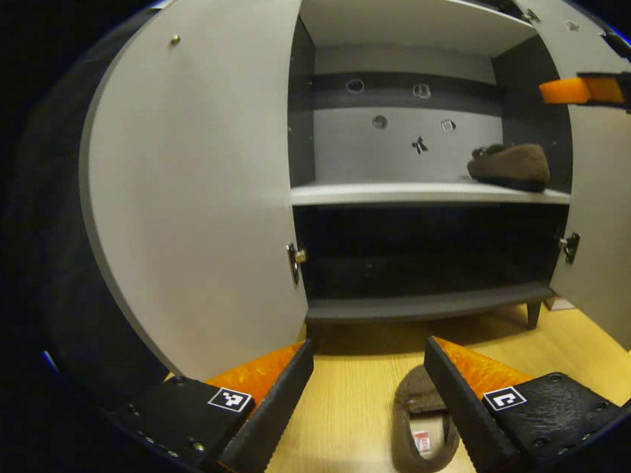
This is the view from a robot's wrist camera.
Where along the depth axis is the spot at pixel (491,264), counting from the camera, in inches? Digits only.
15
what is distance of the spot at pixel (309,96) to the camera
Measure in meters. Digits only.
0.42
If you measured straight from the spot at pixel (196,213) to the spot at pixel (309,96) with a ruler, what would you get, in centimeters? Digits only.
41
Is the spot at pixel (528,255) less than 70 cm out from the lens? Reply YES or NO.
YES
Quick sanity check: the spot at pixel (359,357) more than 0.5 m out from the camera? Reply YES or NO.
NO
